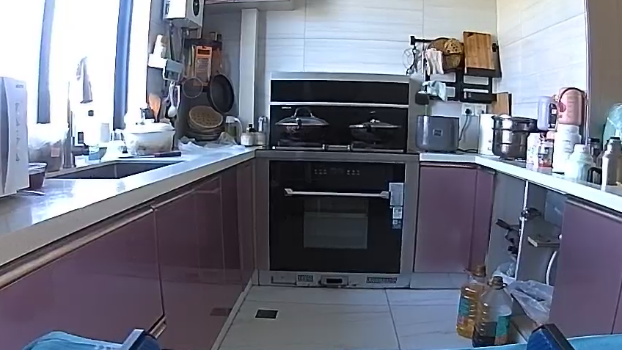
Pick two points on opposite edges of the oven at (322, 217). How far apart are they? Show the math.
Real size ≈ 89.3 cm
Edges: (258, 216), (415, 220)
Size in the image = √((415 − 258)² + (220 − 216)²) = 157 px
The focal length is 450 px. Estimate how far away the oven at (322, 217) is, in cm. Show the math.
Distance from the camera = focal length × real size ÷ size in the image = 450 × 89.3 ÷ 157 = 256.0 cm
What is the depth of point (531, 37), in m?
2.349
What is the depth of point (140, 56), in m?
2.187
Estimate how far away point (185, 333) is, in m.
1.357
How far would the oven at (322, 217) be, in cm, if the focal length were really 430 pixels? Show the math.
Distance from the camera = focal length × real size ÷ size in the image = 430 × 89.3 ÷ 157 = 244.6 cm
